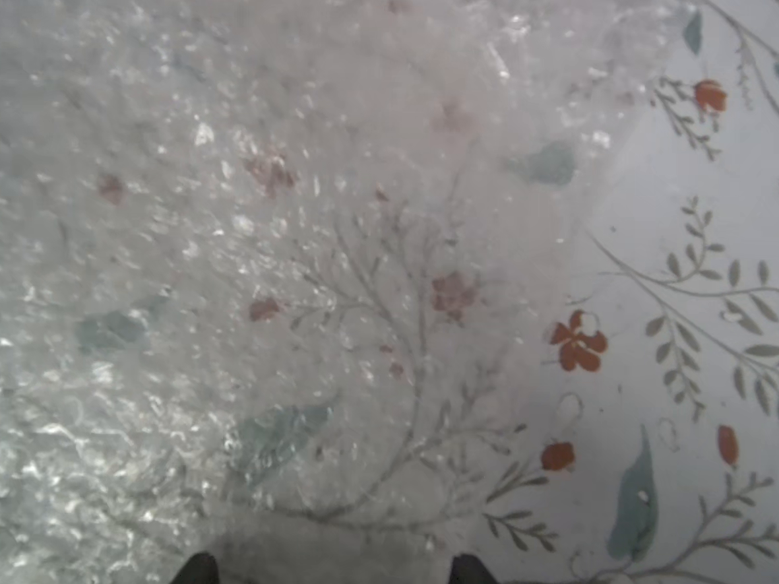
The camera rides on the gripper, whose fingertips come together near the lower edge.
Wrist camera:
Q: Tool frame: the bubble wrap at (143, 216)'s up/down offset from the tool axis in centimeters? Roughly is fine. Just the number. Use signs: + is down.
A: -6
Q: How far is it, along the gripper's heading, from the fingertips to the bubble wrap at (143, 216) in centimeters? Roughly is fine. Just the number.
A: 5
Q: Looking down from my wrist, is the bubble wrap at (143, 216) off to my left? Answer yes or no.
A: Yes
